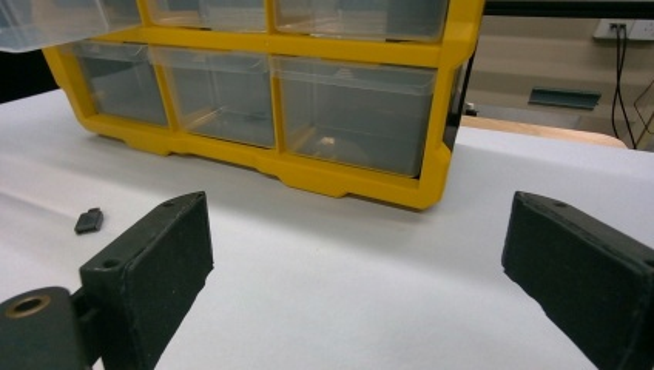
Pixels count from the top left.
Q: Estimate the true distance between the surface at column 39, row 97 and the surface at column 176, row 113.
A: roughly 352 mm
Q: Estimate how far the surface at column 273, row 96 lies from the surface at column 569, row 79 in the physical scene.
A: I get 1362 mm.
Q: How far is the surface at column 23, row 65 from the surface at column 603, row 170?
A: Best guess: 1505 mm.
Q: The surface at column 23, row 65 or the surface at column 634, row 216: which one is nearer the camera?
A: That would be the surface at column 634, row 216.
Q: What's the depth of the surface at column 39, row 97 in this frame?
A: Maybe 503 mm.
